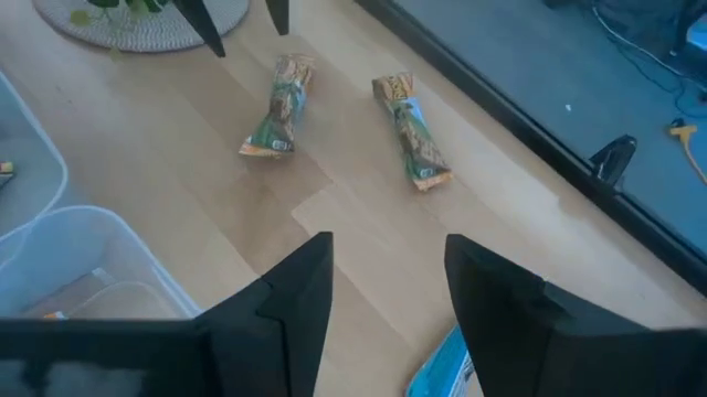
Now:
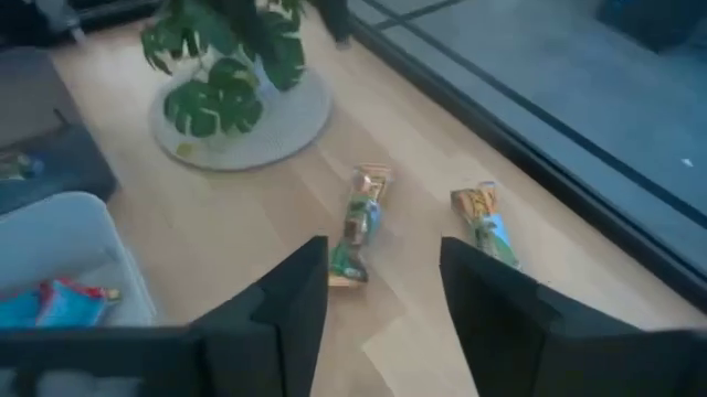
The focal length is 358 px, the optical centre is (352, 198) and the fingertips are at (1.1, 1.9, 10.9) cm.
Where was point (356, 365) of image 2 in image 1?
[287, 229]
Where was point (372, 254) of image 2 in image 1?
[297, 130]
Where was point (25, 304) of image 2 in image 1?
out of view
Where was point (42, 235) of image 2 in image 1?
out of view
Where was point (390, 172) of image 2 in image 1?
[313, 61]
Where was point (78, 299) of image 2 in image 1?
out of view
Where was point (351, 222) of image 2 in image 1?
[277, 99]
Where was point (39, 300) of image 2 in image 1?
out of view
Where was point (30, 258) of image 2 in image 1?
out of view
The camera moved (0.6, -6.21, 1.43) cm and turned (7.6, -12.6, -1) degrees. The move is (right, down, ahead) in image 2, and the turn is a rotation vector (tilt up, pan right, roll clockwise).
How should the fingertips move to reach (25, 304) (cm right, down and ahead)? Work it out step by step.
Match in image 1: out of view, so can't triangulate
Estimated depth ≈ 23.7 cm
Right of the camera ≈ -21.9 cm
Down from the camera ≈ 7.1 cm
Offset = (right, down, depth) - fingertips = (-21.9, 7.1, 23.7) - (1.1, 1.9, 10.9) = (-23.0, 5.2, 12.8) cm
Is that point where the fingertips would close? no
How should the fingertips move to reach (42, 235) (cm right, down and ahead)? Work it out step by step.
Match in image 1: out of view, so can't triangulate
Estimated depth ≈ 23.7 cm
Right of the camera ≈ -20.8 cm
Down from the camera ≈ 2.5 cm
Offset = (right, down, depth) - fingertips = (-20.8, 2.5, 23.7) - (1.1, 1.9, 10.9) = (-21.9, 0.6, 12.8) cm
Is that point where the fingertips would close? no
